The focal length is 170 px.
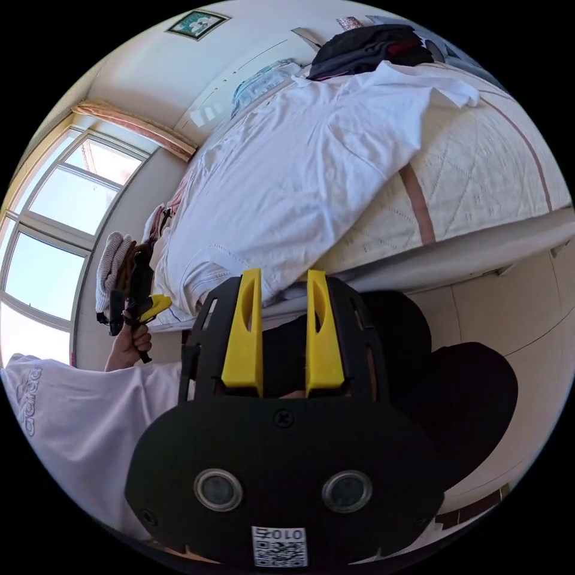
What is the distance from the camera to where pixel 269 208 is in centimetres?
16.6

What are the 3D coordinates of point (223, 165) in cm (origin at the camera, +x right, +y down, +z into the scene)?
(-15.3, -30.9, 31.9)

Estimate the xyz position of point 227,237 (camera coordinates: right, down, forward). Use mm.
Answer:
(-80, -75, 211)

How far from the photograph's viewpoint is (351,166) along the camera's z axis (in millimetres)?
109

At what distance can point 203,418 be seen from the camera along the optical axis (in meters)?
0.04

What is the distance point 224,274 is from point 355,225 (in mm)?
180

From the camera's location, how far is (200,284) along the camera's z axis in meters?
0.27

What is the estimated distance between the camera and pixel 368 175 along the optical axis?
10.2 centimetres

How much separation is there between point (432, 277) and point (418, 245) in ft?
0.23

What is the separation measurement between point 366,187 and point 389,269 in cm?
9.8

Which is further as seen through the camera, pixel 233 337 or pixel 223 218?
pixel 223 218

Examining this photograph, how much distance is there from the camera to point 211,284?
0.855ft

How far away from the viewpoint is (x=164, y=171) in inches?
49.46

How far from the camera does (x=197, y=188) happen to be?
423mm

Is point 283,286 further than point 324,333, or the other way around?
point 283,286

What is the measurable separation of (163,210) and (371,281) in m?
0.98

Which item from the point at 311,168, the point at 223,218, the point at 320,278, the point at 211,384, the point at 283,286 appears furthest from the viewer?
the point at 223,218

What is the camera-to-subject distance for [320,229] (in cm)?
13.8

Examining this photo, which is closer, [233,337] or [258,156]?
[233,337]

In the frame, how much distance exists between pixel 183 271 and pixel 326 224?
29.5 centimetres

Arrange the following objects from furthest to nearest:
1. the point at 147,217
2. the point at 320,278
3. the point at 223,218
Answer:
the point at 147,217 > the point at 223,218 > the point at 320,278

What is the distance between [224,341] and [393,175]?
0.546 ft

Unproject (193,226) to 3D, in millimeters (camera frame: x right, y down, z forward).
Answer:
(-206, -146, 317)
